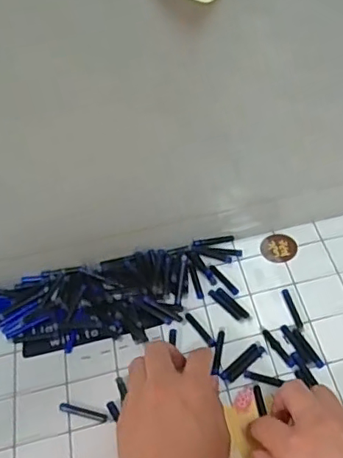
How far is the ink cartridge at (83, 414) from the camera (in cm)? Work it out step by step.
Edges: (59, 406), (108, 420)
Physical size ~ 4.6 cm
Size in pixels = sqrt((108 - 59)**2 + (420 - 406)**2) = 51 px
Focal length ~ 570 px
Distance from the camera = focal length * physical size / size in pixels = 570 * 4.6 / 51 = 51.4 cm
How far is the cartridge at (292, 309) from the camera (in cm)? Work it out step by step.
Edges: (283, 289), (301, 329)
Physical size ~ 4.5 cm
Size in pixels = sqrt((301 - 283)**2 + (329 - 289)**2) = 44 px
Distance from the camera = focal length * physical size / size in pixels = 570 * 4.5 / 44 = 58.3 cm
